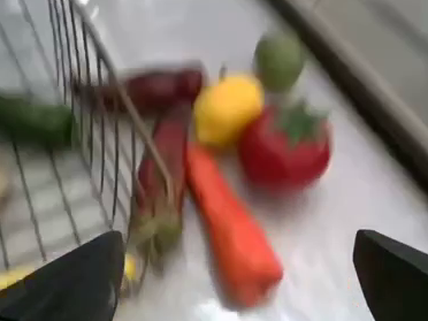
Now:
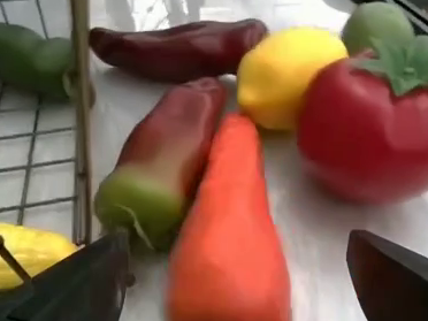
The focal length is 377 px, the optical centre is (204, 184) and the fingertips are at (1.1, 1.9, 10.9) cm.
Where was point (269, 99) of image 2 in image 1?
[218, 137]
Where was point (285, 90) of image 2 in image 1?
[227, 130]
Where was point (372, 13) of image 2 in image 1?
[275, 42]
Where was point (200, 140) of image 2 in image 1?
[183, 172]
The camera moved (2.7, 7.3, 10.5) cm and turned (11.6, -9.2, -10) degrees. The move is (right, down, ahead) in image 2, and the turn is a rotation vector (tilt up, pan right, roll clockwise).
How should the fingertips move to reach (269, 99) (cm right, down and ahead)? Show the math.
Match in image 1: (218, 137)
Lens distortion: small
With the camera's turn undone = (218, 137) rotated by (-11.6, 9.2, 10) degrees = (281, 222)
Disparity in y = 222 - 99 = 123 px
Pixels from centre = 222 - 184 = 38 px
Depth = (focal length · move down - pixels from centre · move ahead) / disparity = (377 · 7.3 - 38 · 10.5) / 123 = (2752.1 - 399) / 123 = 2353.1 / 123 = 19.1 cm
Right of the camera = (x - centre x) · depth / focal length = (269 - 204) · 19.1 / 377 = 3.3 cm
Down from the camera = (y - centre y) · depth / focal length = (99 - 184) · 19.1 / 377 = -4.3 cm
From the fingertips = (right, down, depth) - fingertips = (3.3, -4.3, 19.1) - (1.1, 1.9, 10.9) = (2.2, -6.2, 8.2) cm
Between the fingers? no
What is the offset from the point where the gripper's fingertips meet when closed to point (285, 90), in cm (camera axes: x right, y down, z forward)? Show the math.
Match in image 1: (227, 130)
Lens distortion: small
With the camera's turn undone = (227, 130) rotated by (-11.6, 9.2, 10) degrees = (291, 216)
Disparity in y = 216 - 90 = 126 px
Pixels from centre = 216 - 184 = 32 px
Depth = (focal length · move down - pixels from centre · move ahead) / disparity = (377 · 7.3 - 32 · 10.5) / 126 = (2752.1 - 336) / 126 = 2416.1 / 126 = 19.2 cm
Right of the camera = (x - centre x) · depth / focal length = (285 - 204) · 19.2 / 377 = 4.1 cm
Down from the camera = (y - centre y) · depth / focal length = (90 - 184) · 19.2 / 377 = -4.8 cm
From the fingertips = (right, down, depth) - fingertips = (4.1, -4.8, 19.2) - (1.1, 1.9, 10.9) = (3.0, -6.7, 8.3) cm
Between the fingers? no
